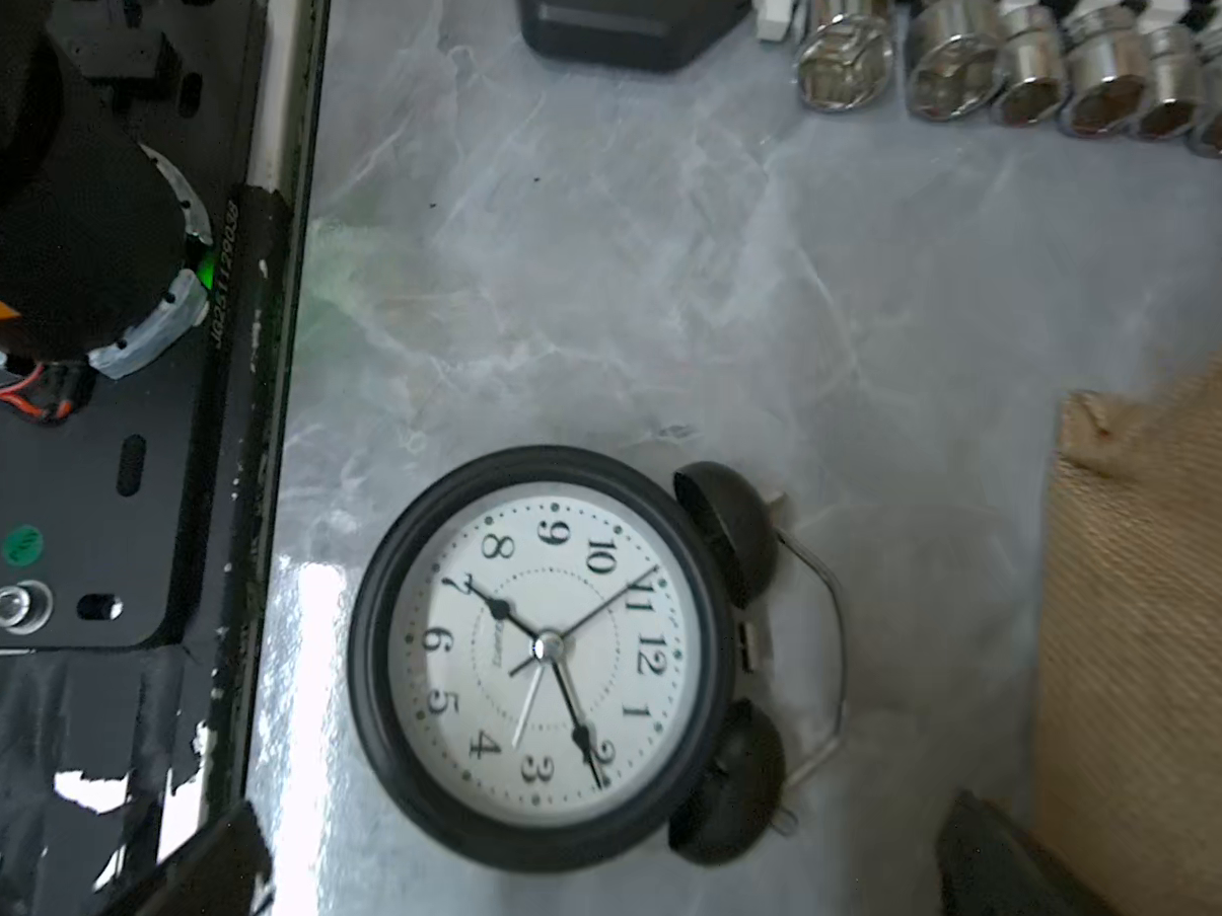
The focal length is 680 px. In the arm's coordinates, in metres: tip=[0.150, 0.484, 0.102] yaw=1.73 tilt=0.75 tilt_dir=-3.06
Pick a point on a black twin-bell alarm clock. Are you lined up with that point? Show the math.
Black twin-bell alarm clock: at (545, 656)
Going straight down, the gripper lands at: (571, 792)
Error right in the image ~ -0.007 m
Error up in the image ~ 0.026 m
Image right, in the arm's axes = (cos(yaw), sin(yaw)) = (cos(1.73), sin(1.73)) = (-0.159, 0.987)
Image up, in the arm's axes = (-sin(yaw), cos(yaw)) = (-0.987, -0.159)
Move = error right * image right + error up * image up = -0.007 * (-0.159, 0.987) + 0.026 * (-0.987, -0.159) = (-0.025, -0.011) m
Goal = tip + move = (0.150, 0.484) + (-0.025, -0.011) = (0.125, 0.473) m
Distance to move = sqrt((-0.025)**2 + (-0.011)**2) = 0.027 m
Lined up (within 0.02 m)? 0.027 >= 0.02, so no
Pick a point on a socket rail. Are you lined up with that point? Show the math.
Socket rail: at (1090, 67)
Going straight down, the gripper lands at: (571, 792)
Error right in the image ~ 0.165 m
Error up in the image ~ 0.201 m
Image right, in the arm's axes = (cos(yaw), sin(yaw)) = (cos(1.73), sin(1.73)) = (-0.159, 0.987)
Image up, in the arm's axes = (-sin(yaw), cos(yaw)) = (-0.987, -0.159)
Move = error right * image right + error up * image up = 0.165 * (-0.159, 0.987) + 0.201 * (-0.987, -0.159) = (-0.225, 0.131) m
Goal = tip + move = (0.150, 0.484) + (-0.225, 0.131) = (-0.075, 0.615) m
Distance to move = sqrt((-0.225)**2 + 0.131**2) = 0.260 m
Lined up (within 0.02 m)? 0.260 >= 0.02, so no
